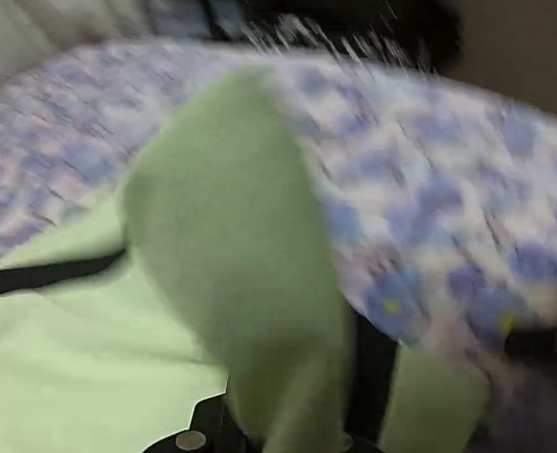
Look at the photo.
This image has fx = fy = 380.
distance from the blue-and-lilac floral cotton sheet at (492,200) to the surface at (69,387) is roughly 33cm
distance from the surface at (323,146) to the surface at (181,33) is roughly 97cm
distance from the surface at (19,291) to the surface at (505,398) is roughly 30cm
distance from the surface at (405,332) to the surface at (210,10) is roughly 104cm
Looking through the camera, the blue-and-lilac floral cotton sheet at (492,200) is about 29cm away.
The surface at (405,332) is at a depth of 22cm.
